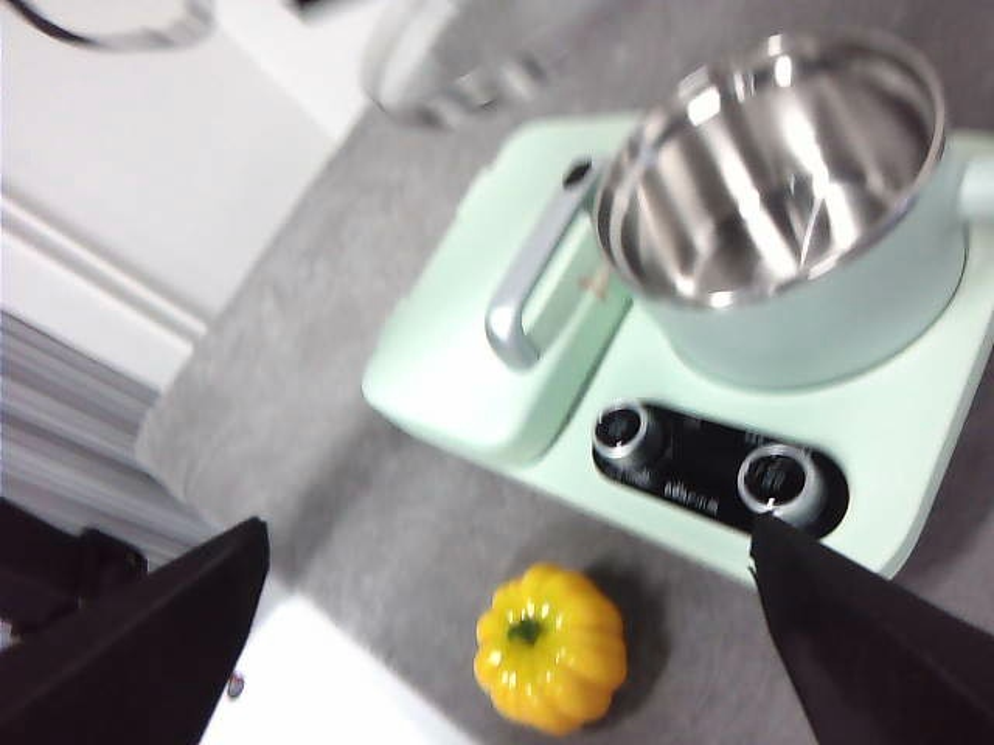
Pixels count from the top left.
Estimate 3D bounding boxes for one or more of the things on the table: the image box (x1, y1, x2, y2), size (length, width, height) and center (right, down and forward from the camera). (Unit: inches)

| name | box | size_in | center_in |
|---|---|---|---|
| yellow pumpkin | [474, 563, 626, 736] | [3.0, 2.9, 2.0] | [1.4, 5.9, 14.9] |

